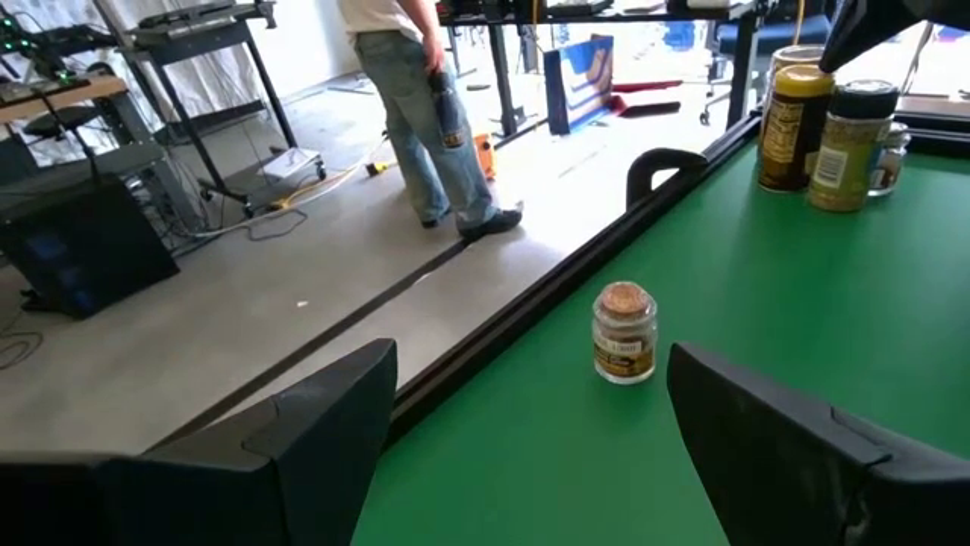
[request] Does the small tan-lidded jar at column 625, row 308 measure under 6 centimetres across? Answer yes or no.
[reply] Yes
[request] Picture the camera frozen in place: which way must the lid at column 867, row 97 move to reach the horizontal centre of the image?
[reply] left
[request] So in this shot, is the small tan-lidded jar at column 625, row 308 right or left of the yellow-lidded spice jar at column 804, row 84?
[reply] left
[request] in the photo, does the small tan-lidded jar at column 625, row 308 have to go down or up to get to the lid?
[reply] up
[request] Toward the small tan-lidded jar at column 625, row 308 in the image: is the yellow-lidded spice jar at column 804, row 84 moved up or down?
[reply] down
